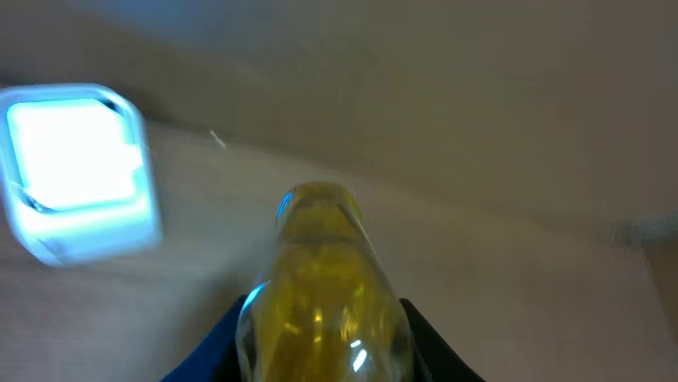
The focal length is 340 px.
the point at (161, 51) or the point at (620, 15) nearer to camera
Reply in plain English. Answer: Should be the point at (620, 15).
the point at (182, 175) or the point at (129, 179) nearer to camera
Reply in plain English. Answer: Should be the point at (129, 179).
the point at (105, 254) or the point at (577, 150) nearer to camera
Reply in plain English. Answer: Should be the point at (105, 254).
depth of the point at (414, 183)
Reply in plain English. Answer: 17.7 in, roughly.
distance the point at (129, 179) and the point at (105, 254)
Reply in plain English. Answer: Just about 3.0 in.
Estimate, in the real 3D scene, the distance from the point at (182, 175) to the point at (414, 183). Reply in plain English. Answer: I'd say 11.0 in.
